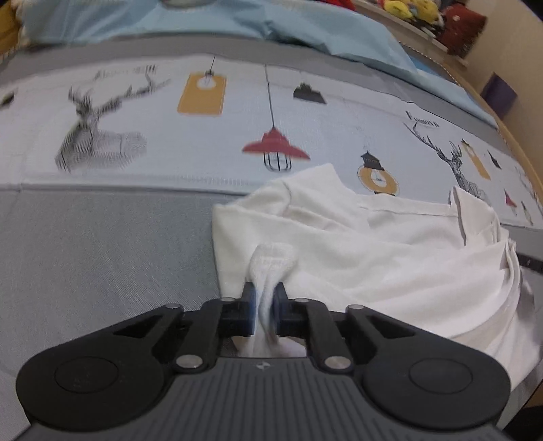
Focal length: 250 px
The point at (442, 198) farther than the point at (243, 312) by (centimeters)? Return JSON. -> {"answer_cm": 21.6}
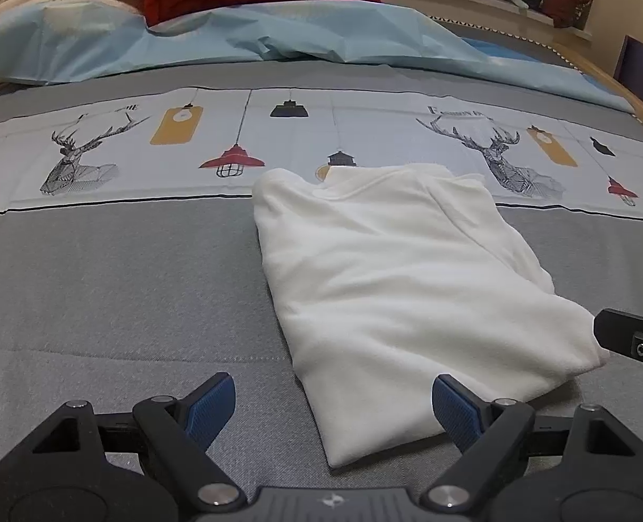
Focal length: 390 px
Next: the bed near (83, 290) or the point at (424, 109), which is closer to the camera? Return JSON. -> {"answer": "bed near (83, 290)"}
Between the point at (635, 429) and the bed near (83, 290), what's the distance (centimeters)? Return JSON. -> {"answer_cm": 51.5}
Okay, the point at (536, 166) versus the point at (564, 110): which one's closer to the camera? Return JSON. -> {"answer": "point at (536, 166)"}
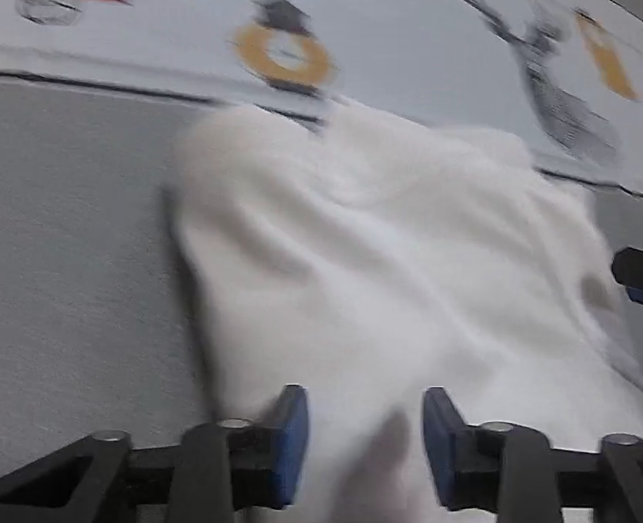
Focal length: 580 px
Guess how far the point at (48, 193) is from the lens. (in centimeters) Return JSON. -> {"answer_cm": 20.2}
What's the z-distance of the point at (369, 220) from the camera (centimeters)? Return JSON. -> {"answer_cm": 19.1}
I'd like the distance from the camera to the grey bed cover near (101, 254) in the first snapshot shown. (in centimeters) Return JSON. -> {"answer_cm": 18.3}
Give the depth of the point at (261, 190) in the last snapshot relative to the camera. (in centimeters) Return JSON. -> {"answer_cm": 18.5}
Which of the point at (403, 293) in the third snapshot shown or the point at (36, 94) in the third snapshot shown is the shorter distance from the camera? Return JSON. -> {"answer": "point at (403, 293) in the third snapshot shown"}
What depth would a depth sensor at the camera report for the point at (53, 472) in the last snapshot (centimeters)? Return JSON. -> {"answer_cm": 8.2}
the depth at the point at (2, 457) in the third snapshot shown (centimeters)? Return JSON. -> {"answer_cm": 15.9}
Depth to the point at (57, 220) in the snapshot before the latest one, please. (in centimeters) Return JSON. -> {"answer_cm": 38.4}
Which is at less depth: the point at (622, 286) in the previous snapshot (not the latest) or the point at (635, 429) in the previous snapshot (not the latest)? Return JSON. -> {"answer": "point at (635, 429) in the previous snapshot (not the latest)"}
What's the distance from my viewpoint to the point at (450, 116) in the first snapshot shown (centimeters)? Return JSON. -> {"answer_cm": 52.8}
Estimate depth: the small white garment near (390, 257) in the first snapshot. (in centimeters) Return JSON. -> {"answer_cm": 20.7}
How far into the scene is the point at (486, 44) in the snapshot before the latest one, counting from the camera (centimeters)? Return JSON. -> {"answer_cm": 100.1}
